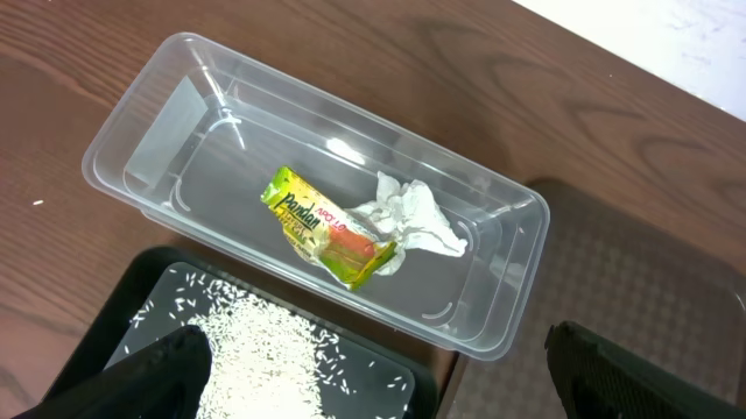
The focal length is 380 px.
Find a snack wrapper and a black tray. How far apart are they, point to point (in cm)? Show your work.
Snack wrapper: pixel (332, 240), depth ~ 33.6 cm
Black tray: pixel (99, 349), depth ~ 30.1 cm
Difference across the image ~ 20.3 cm
Depth difference = 33.6 - 30.1 = 3.5 cm
Distance = sqrt(difference across the image**2 + depth difference**2) = sqrt(20.3**2 + 3.5**2) = 20.6 cm
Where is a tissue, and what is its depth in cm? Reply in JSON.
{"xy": [402, 214], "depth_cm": 33.9}
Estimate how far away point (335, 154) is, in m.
0.383
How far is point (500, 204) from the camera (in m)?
0.323
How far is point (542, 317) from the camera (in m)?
0.375
